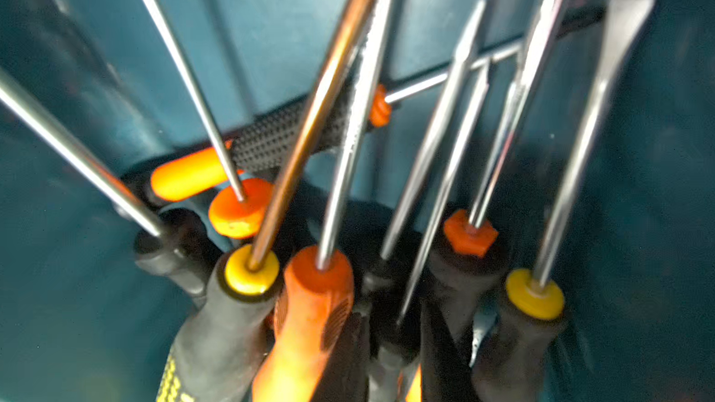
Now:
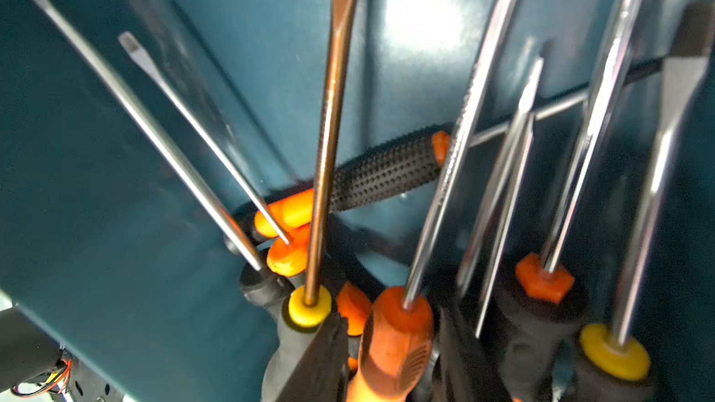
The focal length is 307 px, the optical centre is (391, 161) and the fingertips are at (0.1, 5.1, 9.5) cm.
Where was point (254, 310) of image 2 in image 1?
[157, 280]
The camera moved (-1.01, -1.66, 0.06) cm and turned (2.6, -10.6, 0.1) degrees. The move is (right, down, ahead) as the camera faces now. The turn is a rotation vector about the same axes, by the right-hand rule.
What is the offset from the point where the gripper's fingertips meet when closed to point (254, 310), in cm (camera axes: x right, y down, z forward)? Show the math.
In image 1: (157, 280)
Lens distortion: small, but non-square pixels can throw off triangulation
Depth ≈ 13.5 cm
Right of the camera ≈ -6.0 cm
Down from the camera ≈ 6.1 cm
Offset = (right, down, depth) − fingertips = (-6.0, 6.1, 13.5) − (0.1, 5.1, 9.5) = (-6.1, 1.0, 4.0) cm
Would closing now pinch that exact spot? no
